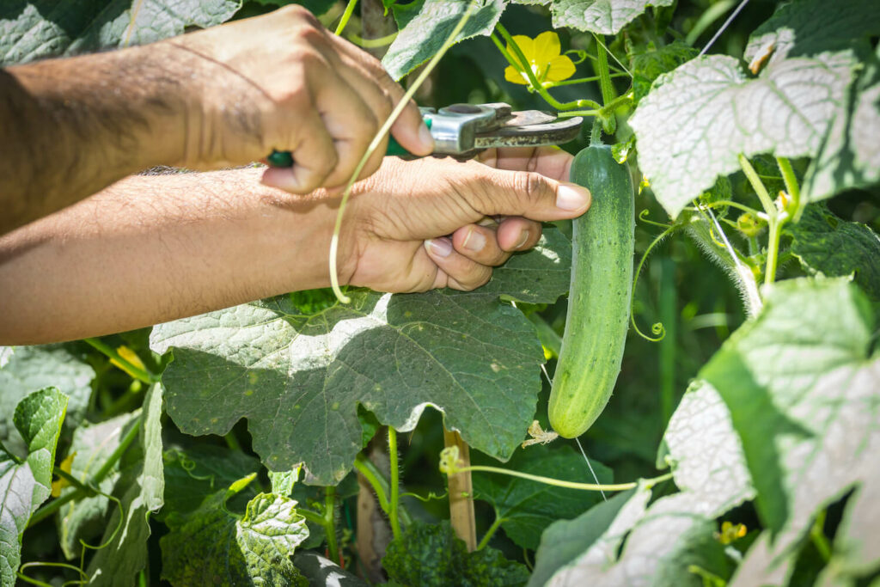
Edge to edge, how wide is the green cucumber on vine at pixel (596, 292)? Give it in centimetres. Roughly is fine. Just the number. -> 4
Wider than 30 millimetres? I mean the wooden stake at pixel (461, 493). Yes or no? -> No.
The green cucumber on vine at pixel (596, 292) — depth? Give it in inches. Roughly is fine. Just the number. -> 25
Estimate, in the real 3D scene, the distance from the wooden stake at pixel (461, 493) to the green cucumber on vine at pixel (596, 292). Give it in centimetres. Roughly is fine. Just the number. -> 17
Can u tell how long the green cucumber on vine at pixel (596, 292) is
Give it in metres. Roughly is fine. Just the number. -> 0.17
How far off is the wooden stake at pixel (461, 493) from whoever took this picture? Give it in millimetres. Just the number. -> 718
